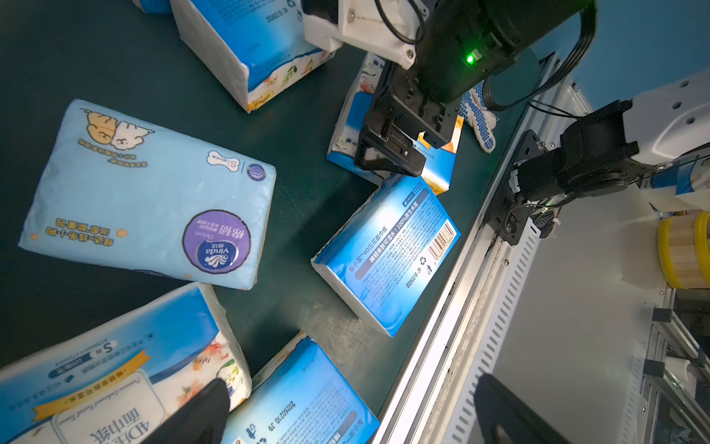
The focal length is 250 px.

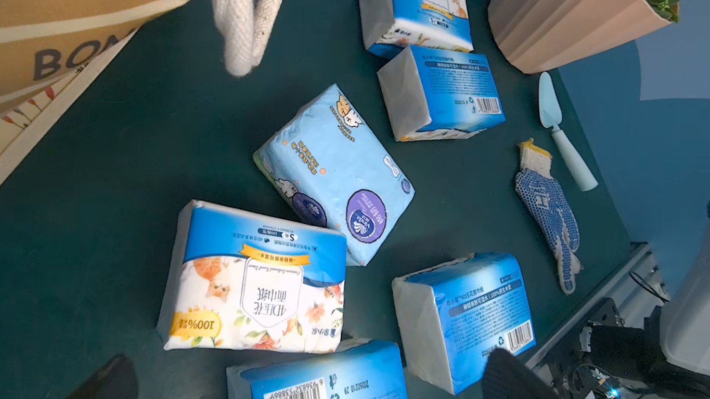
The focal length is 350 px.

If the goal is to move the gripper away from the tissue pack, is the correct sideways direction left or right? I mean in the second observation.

left

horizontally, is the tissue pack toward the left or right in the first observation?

left

